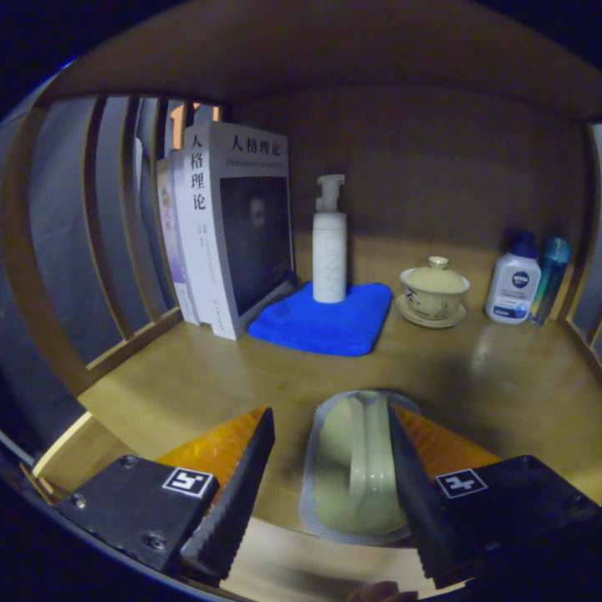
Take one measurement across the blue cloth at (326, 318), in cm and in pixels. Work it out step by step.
True size ≈ 14.2 cm
Edge pixels: (258, 317), (384, 320)
Size in the image = sqrt((384 - 258)^2 + (320 - 317)^2) = 126 px
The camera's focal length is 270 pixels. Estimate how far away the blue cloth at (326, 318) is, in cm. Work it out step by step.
Distance from the camera = focal length * true size / size in the image = 270 * 14.2 / 126 = 30.4 cm
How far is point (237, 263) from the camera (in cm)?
27.5
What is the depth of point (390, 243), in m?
0.35
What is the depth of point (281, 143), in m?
0.29
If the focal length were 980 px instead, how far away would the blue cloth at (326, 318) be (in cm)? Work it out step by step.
Distance from the camera = focal length * true size / size in the image = 980 * 14.2 / 126 = 110.4 cm
